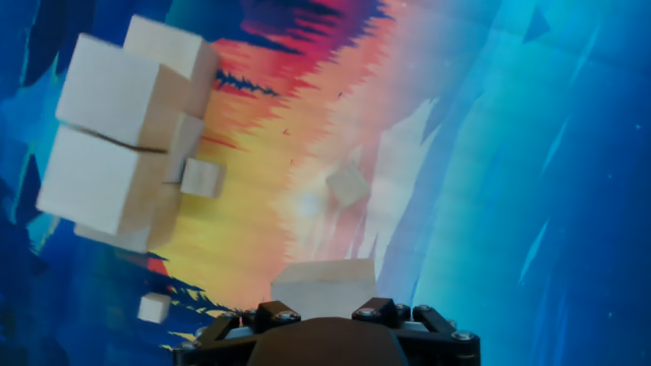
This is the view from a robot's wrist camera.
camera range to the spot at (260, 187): 43.5 cm
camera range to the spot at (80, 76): 31.3 cm
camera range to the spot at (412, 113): 42.9 cm
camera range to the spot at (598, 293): 43.6 cm
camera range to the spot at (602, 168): 42.9 cm
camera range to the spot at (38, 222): 44.1 cm
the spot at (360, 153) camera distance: 43.2 cm
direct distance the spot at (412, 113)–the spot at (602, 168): 18.4 cm
